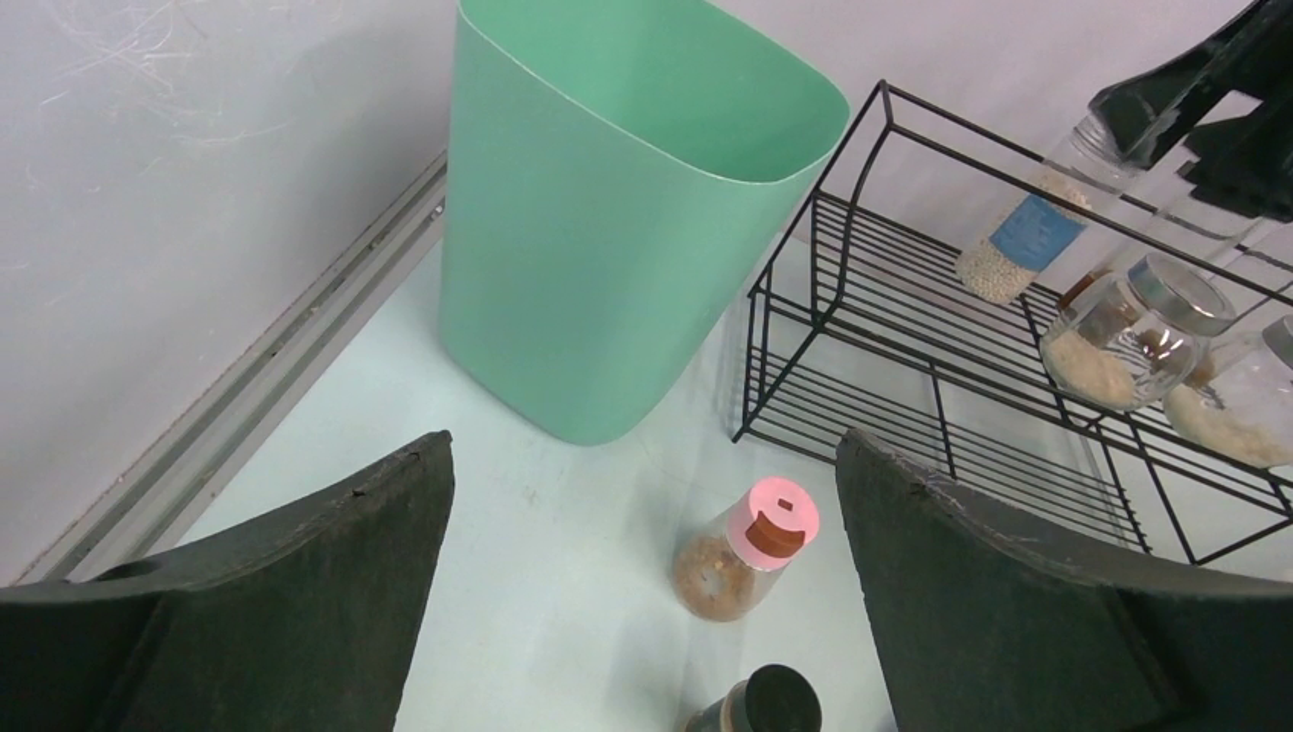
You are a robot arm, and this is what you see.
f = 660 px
**Question:** For my lab report, what is the width of the pink-capped shaker at (729, 563), in meters?
**Answer:** 0.050

**Question:** please estimate depth for the shiny round lid at (1170, 285)
Report lengths in meters.
**Answer:** 0.449

**Question:** The bead jar at (1124, 343) to the pink-capped shaker at (729, 563), how far, in meters?
**Answer:** 0.339

**Question:** Depth reading at the pink-capped shaker at (729, 563), in meters?
**Answer:** 0.405

